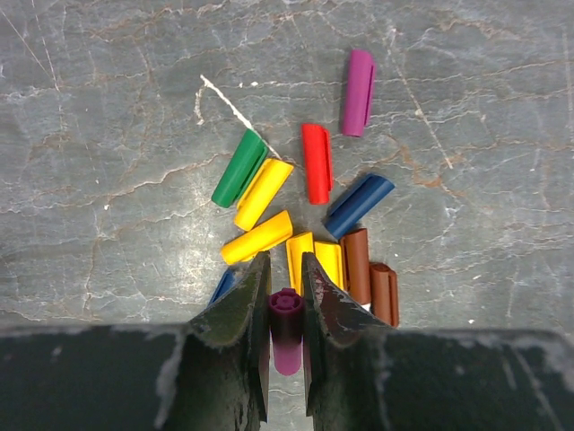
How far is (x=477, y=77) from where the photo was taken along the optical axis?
0.613 feet

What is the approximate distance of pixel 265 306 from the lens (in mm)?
97

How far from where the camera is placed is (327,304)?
90mm

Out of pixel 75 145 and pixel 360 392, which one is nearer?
pixel 360 392

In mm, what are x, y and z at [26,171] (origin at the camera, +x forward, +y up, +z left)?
(185, 23, 142)

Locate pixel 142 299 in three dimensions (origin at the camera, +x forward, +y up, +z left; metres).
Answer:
(0.197, -0.048, 0.085)

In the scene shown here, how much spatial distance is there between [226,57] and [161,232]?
0.099 meters

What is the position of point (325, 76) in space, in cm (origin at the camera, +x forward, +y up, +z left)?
(18.4, 7.3, -1.7)

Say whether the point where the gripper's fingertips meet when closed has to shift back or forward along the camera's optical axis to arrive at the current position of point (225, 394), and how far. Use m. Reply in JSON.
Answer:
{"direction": "back", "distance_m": 0.094}

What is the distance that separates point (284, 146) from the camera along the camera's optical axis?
0.188 meters

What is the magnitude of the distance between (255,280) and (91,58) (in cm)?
15.3

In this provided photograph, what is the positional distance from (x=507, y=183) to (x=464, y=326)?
0.087 m

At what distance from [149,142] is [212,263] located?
73mm

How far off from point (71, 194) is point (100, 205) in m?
0.017

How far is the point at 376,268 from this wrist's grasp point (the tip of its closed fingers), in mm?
66

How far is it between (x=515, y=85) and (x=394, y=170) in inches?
3.14

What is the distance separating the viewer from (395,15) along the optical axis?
18.1 centimetres

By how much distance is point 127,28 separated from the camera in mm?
177

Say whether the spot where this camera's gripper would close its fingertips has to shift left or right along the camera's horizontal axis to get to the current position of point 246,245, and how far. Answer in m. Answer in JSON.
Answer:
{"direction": "left", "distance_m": 0.022}

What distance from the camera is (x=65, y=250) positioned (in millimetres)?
191

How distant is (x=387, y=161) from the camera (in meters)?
0.191

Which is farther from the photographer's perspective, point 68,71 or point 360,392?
point 68,71

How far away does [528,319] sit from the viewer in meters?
0.208

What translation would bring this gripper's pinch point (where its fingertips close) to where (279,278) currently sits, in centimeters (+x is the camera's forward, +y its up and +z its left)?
(4.9, -1.7, 0.5)
